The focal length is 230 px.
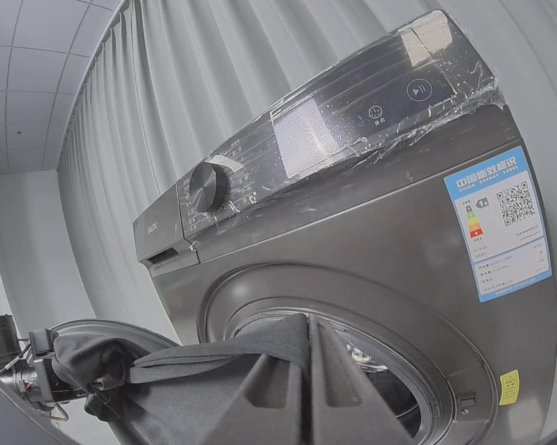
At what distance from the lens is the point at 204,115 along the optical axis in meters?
0.973

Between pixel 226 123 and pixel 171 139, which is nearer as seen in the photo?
pixel 226 123

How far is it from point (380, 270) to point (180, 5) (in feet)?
5.398

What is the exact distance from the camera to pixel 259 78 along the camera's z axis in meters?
0.793

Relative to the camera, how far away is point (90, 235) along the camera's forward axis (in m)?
2.285

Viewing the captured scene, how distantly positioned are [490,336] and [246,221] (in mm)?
268

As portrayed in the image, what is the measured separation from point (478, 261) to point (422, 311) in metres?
0.067

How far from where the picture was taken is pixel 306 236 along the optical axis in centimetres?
21.9

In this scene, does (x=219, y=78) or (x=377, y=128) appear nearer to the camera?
(x=377, y=128)

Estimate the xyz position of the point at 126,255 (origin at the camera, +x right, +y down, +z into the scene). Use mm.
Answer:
(-1234, 286, 1702)

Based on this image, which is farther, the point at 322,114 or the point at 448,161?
the point at 322,114

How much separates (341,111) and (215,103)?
932 millimetres

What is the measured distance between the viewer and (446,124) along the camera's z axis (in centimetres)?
12.9

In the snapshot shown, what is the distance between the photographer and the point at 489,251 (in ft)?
0.444

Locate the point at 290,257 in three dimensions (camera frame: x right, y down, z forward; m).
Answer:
(0.012, 0.036, 0.236)

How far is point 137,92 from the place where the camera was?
48.82 inches

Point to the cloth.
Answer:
(230,357)

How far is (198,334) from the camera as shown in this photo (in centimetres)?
39.5
